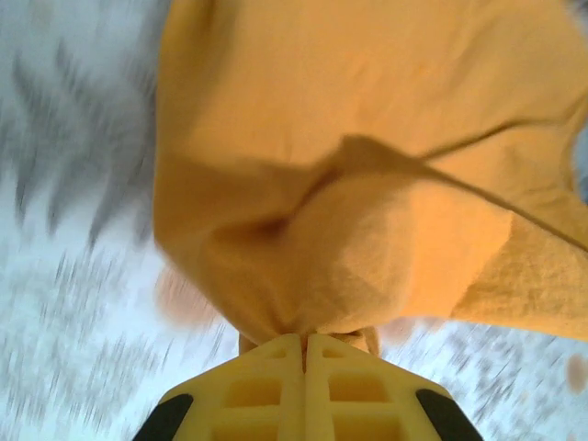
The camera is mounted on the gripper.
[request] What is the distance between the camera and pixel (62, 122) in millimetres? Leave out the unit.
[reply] 173
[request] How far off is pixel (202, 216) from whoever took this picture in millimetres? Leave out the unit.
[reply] 180
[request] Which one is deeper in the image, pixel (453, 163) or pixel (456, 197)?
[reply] pixel (453, 163)
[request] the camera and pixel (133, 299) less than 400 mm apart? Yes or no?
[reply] Yes.
